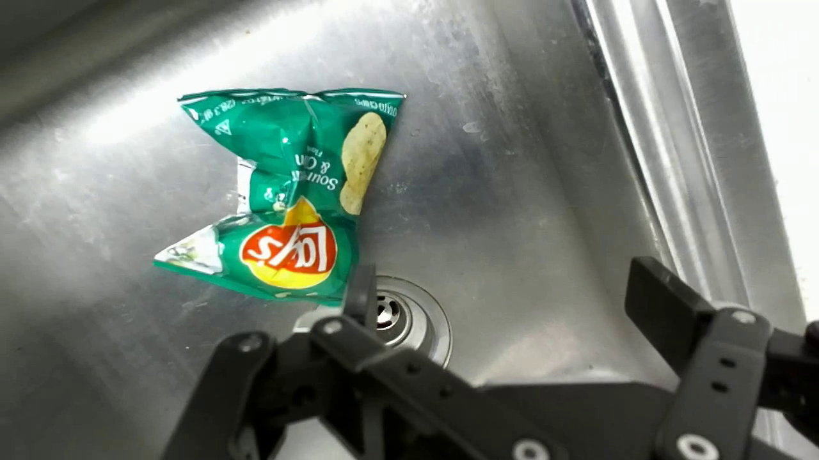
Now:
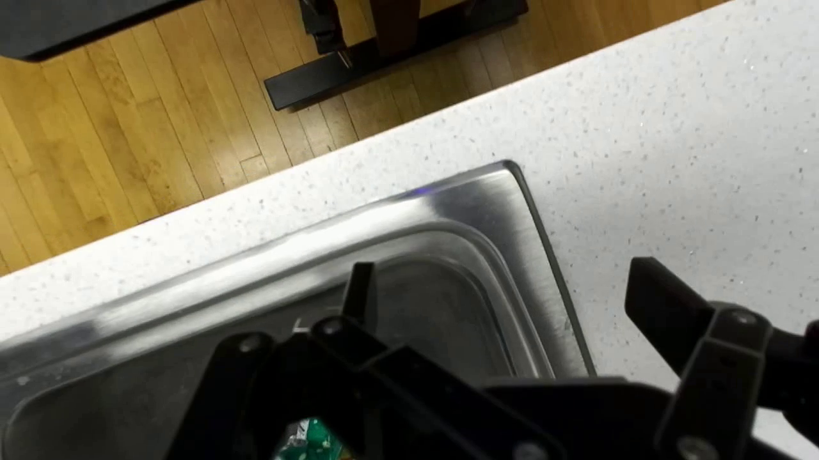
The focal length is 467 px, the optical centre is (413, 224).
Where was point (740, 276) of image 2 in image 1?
out of view
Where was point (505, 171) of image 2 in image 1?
out of view
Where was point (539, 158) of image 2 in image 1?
out of view
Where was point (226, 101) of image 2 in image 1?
out of view
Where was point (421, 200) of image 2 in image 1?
out of view
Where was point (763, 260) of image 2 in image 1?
out of view
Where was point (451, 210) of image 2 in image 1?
out of view
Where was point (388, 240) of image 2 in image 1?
out of view
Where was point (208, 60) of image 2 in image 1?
out of view
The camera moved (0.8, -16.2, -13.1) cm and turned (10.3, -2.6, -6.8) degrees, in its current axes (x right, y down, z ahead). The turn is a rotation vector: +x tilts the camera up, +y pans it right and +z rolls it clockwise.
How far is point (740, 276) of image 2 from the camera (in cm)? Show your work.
Match in image 1: out of view, so can't triangulate
Estimated depth ≈ 31.0 cm
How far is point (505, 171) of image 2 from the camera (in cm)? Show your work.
Match in image 1: out of view, so can't triangulate
Estimated depth ≈ 29.4 cm
